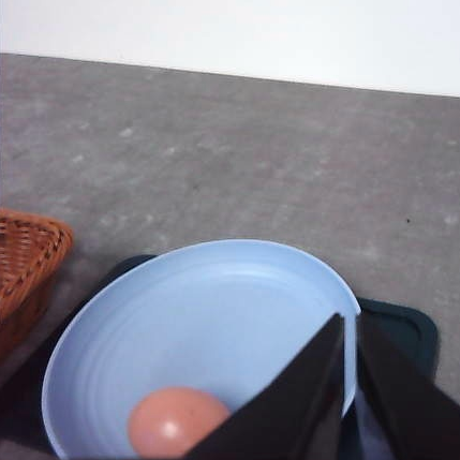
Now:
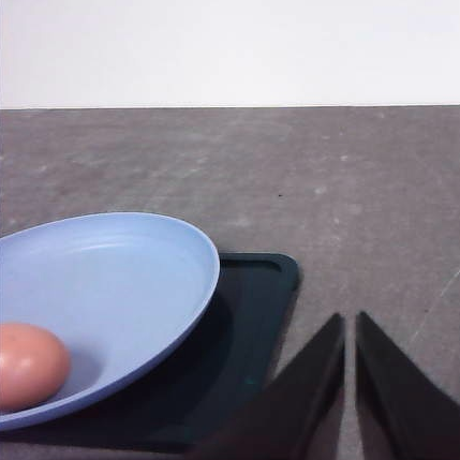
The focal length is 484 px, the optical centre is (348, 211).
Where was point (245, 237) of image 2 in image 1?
[376, 275]
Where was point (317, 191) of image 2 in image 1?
[448, 220]
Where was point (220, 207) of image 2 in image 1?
[348, 229]
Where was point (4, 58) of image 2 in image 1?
[129, 14]
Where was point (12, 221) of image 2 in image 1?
[149, 218]
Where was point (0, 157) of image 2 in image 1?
[128, 129]
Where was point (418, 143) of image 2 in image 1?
out of view
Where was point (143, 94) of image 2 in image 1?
[261, 64]
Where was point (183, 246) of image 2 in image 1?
[323, 290]
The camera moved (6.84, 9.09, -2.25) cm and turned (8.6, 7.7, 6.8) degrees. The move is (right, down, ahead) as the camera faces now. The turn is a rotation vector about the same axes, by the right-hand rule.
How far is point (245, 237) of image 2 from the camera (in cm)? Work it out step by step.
Same point in image 1: (376, 275)
Lens distortion: small
Corrected for the turn = (376, 275) rotated by (-8.6, -7.7, -6.8) degrees = (323, 351)
Parallax in y = 351 - 237 = 114 px
Pixels from centre = 351 - 211 = 140 px
Depth = (focal length · move down - pixels from centre · move ahead) / parallax = (484 · 9.09 - 140 · (-2.25)) / 114 = (4399.56 - (-315)) / 114 = 4714.56 / 114 = 41.4 cm
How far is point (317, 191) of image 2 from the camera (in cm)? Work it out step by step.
Same point in image 1: (448, 220)
Lens distortion: small
Corrected for the turn = (448, 220) rotated by (-8.6, -7.7, -6.8) degrees = (387, 284)
Parallax in y = 284 - 191 = 93 px
Pixels from centre = 284 - 211 = 73 px
Depth = (focal length · move down - pixels from centre · move ahead) / parallax = (484 · 9.09 - 73 · (-2.25)) / 93 = (4399.56 - (-164.25)) / 93 = 4563.81 / 93 = 49.1 cm
